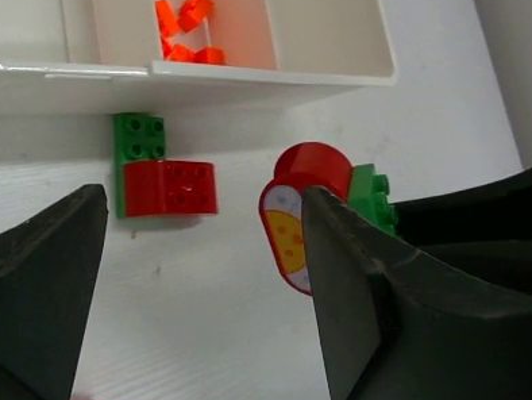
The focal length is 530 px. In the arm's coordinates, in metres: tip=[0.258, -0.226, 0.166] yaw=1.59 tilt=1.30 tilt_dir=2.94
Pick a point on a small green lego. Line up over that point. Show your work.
Small green lego: at (139, 131)
Spot straight below the gripper: (27, 255)
Gap right in the image ≈ 0.054 m
Gap up in the image ≈ 0.077 m
Image right, in the arm's axes = (cos(yaw), sin(yaw)) = (cos(1.59), sin(1.59)) = (-0.019, 1.000)
Image up, in the arm's axes = (-sin(yaw), cos(yaw)) = (-1.000, -0.019)
Move = gap right × image right + gap up × image up = 0.054 × (-0.019, 1.000) + 0.077 × (-1.000, -0.019) = (-0.078, 0.053) m
Target = tip + move = (0.258, -0.226) + (-0.078, 0.053) = (0.180, -0.173) m
Distance to move = √((-0.078)² + 0.053²) = 0.094 m
Already lined up (within 0.02 m)? 0.094 ≥ 0.02, so no
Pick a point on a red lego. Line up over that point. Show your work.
Red lego: at (164, 188)
Spot straight below the gripper: (27, 255)
Gap right in the image ≈ 0.064 m
Gap up in the image ≈ 0.040 m
Image right, in the arm's axes = (cos(yaw), sin(yaw)) = (cos(1.59), sin(1.59)) = (-0.019, 1.000)
Image up, in the arm's axes = (-sin(yaw), cos(yaw)) = (-1.000, -0.019)
Move = gap right × image right + gap up × image up = 0.064 × (-0.019, 1.000) + 0.040 × (-1.000, -0.019) = (-0.041, 0.063) m
Target = tip + move = (0.258, -0.226) + (-0.041, 0.063) = (0.217, -0.163) m
Distance to move = √((-0.041)² + 0.063²) = 0.075 m
Already lined up (within 0.02 m)? 0.075 ≥ 0.02, so no
